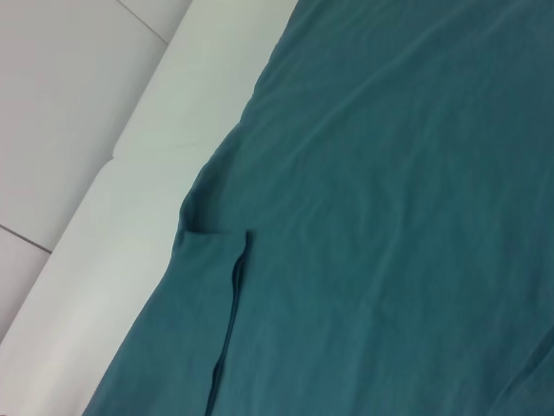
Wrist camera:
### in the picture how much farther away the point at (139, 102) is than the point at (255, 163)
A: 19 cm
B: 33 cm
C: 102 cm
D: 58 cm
B

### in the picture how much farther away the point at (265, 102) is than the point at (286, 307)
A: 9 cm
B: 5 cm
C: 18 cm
C

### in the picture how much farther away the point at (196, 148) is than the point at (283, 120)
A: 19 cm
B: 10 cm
B

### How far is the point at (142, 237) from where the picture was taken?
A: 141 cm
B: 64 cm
B

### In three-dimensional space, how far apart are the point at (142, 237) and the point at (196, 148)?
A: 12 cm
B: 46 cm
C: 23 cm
A

